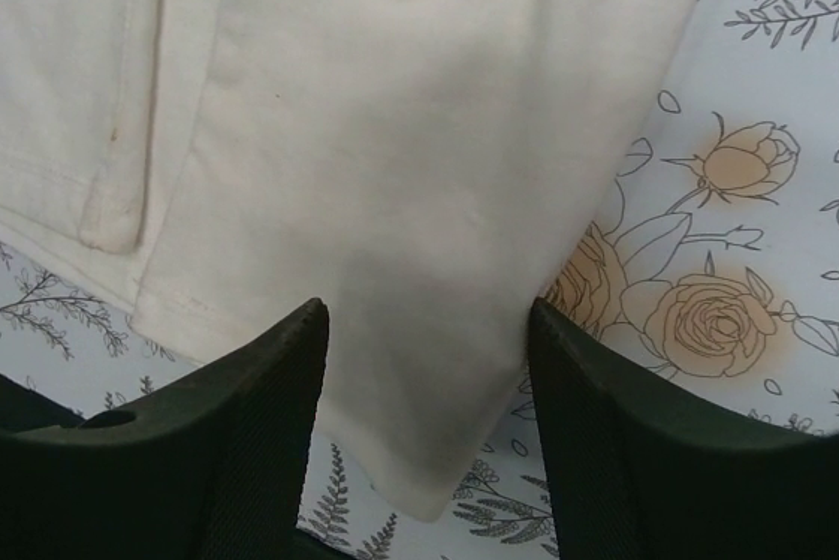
fingers to the cloth at 412,65 forward along the tool axis: 47 mm
the cloth at 412,65 lateral offset from jaws: 4 mm to the left
